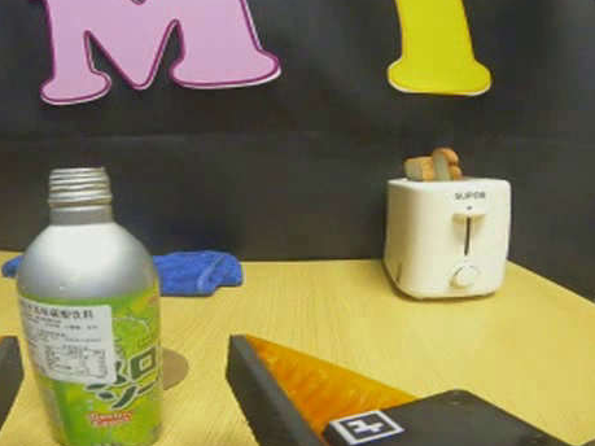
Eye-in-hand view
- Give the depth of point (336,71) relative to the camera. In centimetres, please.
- 49.9 centimetres
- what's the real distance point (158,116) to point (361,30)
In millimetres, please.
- 329 millimetres
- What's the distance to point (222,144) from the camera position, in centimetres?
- 51.5 centimetres
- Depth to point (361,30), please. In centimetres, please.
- 48.3 centimetres
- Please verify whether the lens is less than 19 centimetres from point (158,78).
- no
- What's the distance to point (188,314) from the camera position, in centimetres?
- 38.8 centimetres
